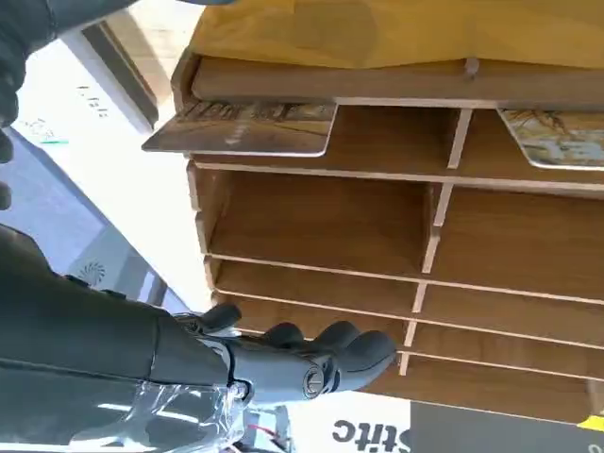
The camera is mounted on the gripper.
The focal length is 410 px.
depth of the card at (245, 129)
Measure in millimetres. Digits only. 124
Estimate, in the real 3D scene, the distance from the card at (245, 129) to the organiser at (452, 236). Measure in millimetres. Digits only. 112
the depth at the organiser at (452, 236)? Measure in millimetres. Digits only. 188
